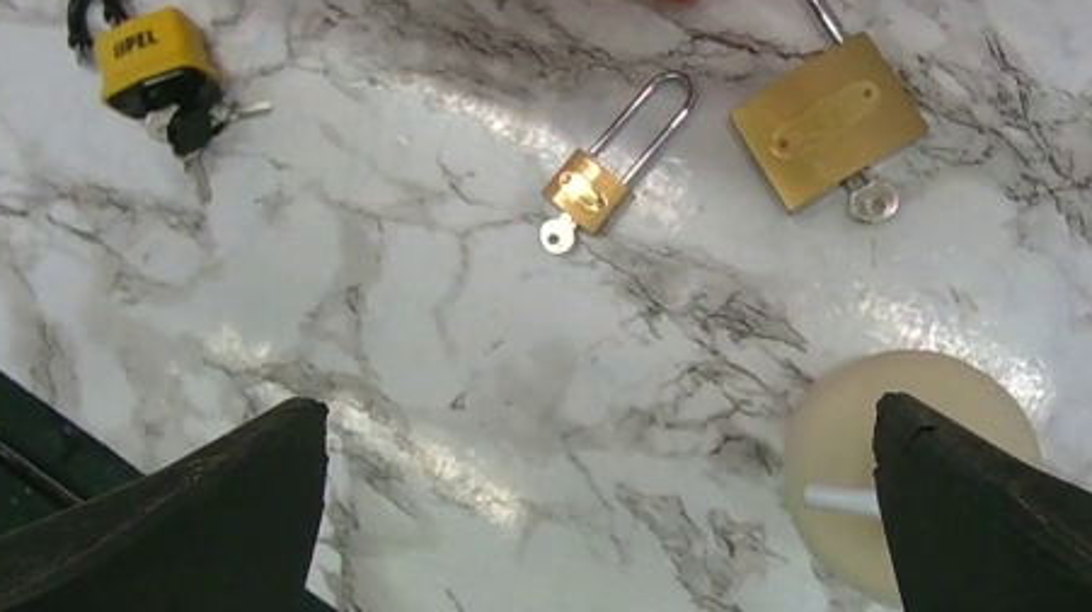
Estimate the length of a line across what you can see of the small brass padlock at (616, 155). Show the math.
Physical size ≈ 9.6 cm
Opposite edges: (543, 245), (681, 76)
Size in pixels = √((681 - 543)² + (245 - 76)²) = 218 px
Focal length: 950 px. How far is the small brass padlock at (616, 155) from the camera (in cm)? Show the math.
Distance = focal length × physical size / size in pixels = 950 × 9.6 / 218 = 41.8 cm
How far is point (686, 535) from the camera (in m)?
0.403
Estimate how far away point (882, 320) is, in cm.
39.8
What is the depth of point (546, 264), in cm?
42.2
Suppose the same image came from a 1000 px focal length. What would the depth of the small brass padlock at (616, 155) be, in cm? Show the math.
Distance = focal length × physical size / size in pixels = 1000 × 9.6 / 218 = 44.0 cm
